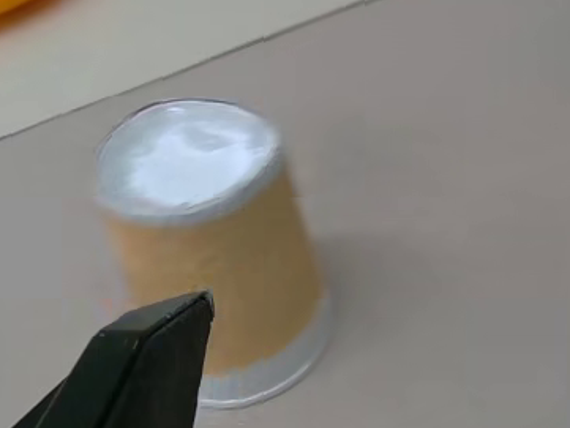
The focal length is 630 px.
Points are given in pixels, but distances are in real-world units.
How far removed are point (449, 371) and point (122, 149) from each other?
0.130 m

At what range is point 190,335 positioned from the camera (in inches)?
3.68

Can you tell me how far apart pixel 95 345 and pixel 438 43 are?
0.326 meters

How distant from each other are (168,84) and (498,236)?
0.667 ft

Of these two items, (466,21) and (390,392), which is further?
(466,21)

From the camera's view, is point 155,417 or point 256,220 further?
point 256,220

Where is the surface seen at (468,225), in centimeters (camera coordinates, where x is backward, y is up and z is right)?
(-26.1, -0.5, 7.8)

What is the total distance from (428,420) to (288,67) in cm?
22.5

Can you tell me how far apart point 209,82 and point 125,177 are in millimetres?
190

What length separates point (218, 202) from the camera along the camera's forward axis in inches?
6.70

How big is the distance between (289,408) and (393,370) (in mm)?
39

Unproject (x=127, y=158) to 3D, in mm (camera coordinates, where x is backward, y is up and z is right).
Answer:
(-184, 15, -44)

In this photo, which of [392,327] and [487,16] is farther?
[487,16]

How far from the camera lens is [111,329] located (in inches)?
3.18

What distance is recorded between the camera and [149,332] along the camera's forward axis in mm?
80

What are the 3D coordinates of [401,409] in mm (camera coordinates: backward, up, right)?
(-205, -67, 40)

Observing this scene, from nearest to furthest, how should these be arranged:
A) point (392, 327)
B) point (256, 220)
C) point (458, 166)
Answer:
1. point (256, 220)
2. point (392, 327)
3. point (458, 166)

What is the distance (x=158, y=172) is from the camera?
0.588 ft

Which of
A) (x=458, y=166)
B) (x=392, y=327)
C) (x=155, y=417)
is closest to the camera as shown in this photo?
(x=155, y=417)

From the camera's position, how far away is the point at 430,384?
211 mm

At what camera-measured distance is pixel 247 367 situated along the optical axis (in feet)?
0.676

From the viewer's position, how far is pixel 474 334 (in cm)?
22.3

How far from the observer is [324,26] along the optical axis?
1.275 ft
